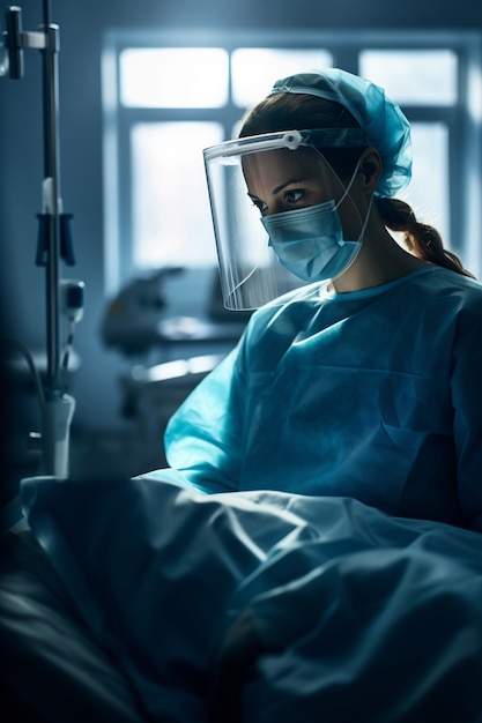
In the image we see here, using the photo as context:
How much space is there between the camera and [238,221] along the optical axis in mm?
1306

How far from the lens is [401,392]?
3.71 ft

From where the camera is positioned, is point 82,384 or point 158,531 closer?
point 158,531

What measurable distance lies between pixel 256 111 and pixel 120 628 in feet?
2.67

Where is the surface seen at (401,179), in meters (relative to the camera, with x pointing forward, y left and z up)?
(1.32, -0.26, 0.30)

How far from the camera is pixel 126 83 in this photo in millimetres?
4559

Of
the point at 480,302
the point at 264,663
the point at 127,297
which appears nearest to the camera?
the point at 264,663

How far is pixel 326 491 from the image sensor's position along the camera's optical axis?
1151mm

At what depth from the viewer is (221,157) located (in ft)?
4.03

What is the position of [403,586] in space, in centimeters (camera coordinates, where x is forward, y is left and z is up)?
(76, -15, -21)

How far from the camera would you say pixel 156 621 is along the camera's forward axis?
77 centimetres

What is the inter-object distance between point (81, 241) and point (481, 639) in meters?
3.90

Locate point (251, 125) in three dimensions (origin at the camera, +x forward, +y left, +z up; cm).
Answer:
(126, -2, 37)

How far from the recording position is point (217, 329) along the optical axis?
3.66 m

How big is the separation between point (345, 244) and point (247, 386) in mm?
283

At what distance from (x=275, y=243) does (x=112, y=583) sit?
639 mm

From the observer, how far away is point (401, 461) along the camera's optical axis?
3.63 feet

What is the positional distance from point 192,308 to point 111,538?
392 cm

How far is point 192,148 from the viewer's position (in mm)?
4625

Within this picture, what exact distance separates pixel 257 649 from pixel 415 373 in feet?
1.72

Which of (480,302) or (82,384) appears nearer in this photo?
(480,302)

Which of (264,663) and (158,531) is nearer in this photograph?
(264,663)

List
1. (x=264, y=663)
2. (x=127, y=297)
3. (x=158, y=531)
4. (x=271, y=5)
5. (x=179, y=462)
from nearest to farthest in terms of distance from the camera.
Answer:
(x=264, y=663)
(x=158, y=531)
(x=179, y=462)
(x=127, y=297)
(x=271, y=5)
